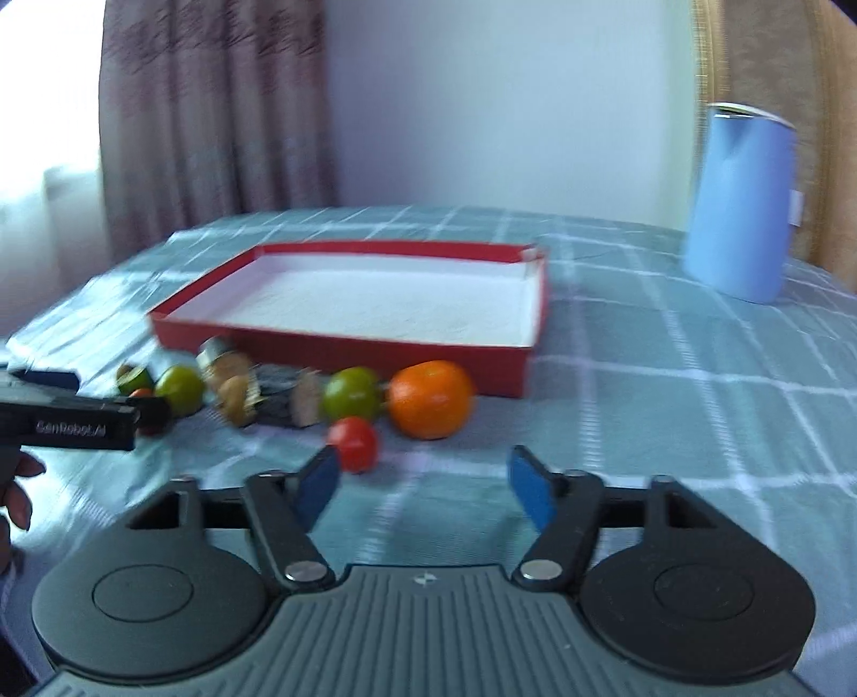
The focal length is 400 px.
Suppose the camera were aimed squarely at the red cherry tomato at (352, 434). Which way, right or left, should it pan to center the light blue kettle at (739, 233)? Answer: right
A rope from the camera is just long enough to reach the red cherry tomato at (352, 434). Would it reach the light blue kettle at (739, 233) too? Answer: no
Suppose you list the objects from nearest to farthest relative to the camera. Is the red cherry tomato at (352, 434) listed later than the light blue kettle at (739, 233)? Answer: no
If the camera had to face the light blue kettle at (739, 233) squarely, which way would it rotate, left or right? Answer: right
